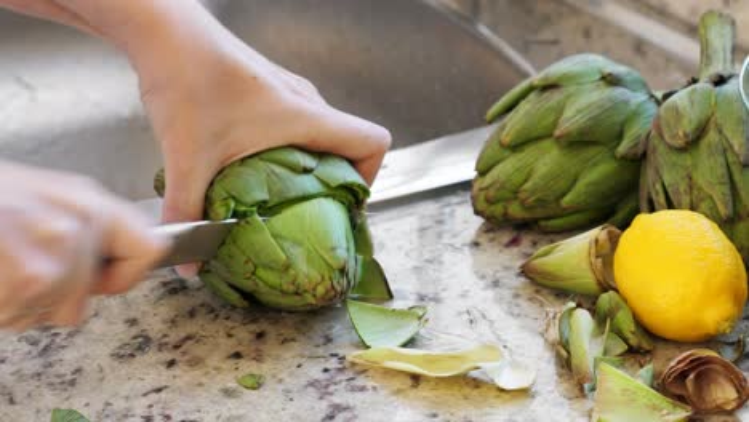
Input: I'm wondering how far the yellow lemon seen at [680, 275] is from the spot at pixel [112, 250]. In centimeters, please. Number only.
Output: 28.0
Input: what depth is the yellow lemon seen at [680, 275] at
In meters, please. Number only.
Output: 0.938
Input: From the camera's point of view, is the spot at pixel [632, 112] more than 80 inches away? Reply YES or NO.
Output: NO
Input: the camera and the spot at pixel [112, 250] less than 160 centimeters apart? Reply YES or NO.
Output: YES
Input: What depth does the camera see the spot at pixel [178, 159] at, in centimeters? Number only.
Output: 97.3
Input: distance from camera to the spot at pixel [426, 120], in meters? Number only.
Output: 1.295
